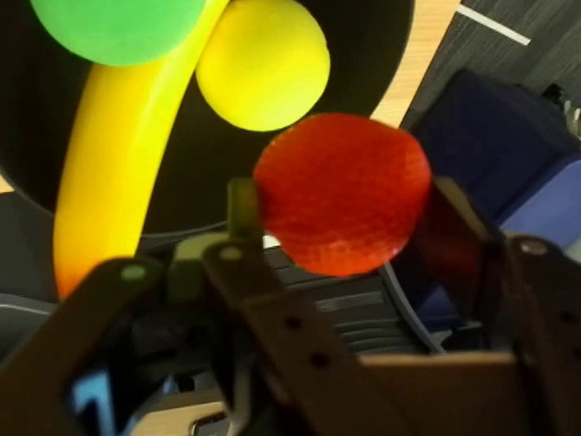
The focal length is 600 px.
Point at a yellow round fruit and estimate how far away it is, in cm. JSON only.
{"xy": [263, 67], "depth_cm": 23.7}
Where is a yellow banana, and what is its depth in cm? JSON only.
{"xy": [131, 95], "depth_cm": 22.0}
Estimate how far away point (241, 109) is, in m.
0.247
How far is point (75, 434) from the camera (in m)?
0.081
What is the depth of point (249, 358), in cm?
9.6
